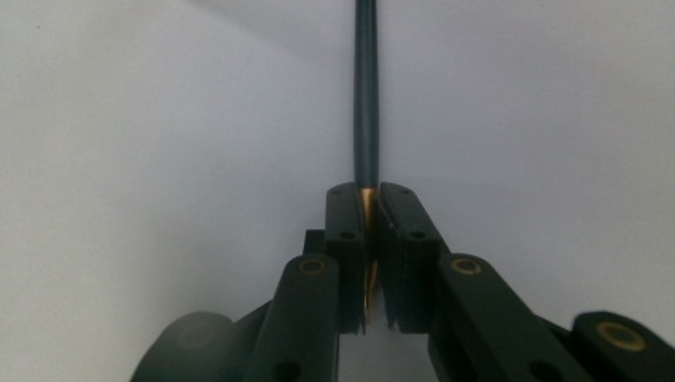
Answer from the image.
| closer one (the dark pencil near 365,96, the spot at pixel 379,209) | the spot at pixel 379,209 |
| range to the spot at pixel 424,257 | 71 millimeters |
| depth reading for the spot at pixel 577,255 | 106 millimeters |
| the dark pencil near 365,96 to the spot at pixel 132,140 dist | 81 millimeters |
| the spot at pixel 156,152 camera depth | 118 millimeters |
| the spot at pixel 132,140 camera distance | 119 millimeters |
